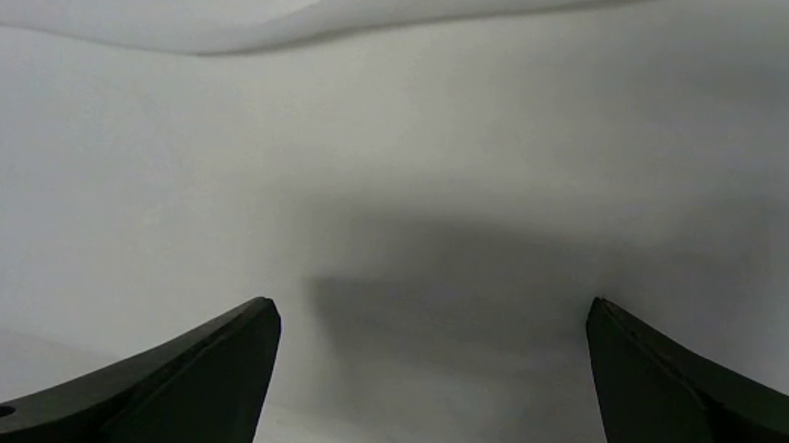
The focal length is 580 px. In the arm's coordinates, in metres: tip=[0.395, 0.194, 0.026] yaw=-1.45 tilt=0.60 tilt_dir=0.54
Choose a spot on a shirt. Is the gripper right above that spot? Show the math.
Shirt: at (503, 108)
Going straight down, the gripper lands at: (446, 295)
Error right in the image ≈ 0.014 m
Error up in the image ≈ 0.052 m
Image right, in the arm's axes = (cos(yaw), sin(yaw)) = (cos(-1.45), sin(-1.45)) = (0.121, -0.993)
Image up, in the arm's axes = (-sin(yaw), cos(yaw)) = (0.993, 0.121)
Move = error right × image right + error up × image up = 0.014 × (0.121, -0.993) + 0.052 × (0.993, 0.121) = (0.053, -0.008) m
New position = tip + move = (0.395, 0.194) + (0.053, -0.008) = (0.448, 0.186) m
Length of the move = √(0.053² + (-0.008)²) = 0.054 m
Lined up (within 0.02 m)? 0.054 ≥ 0.02, so no
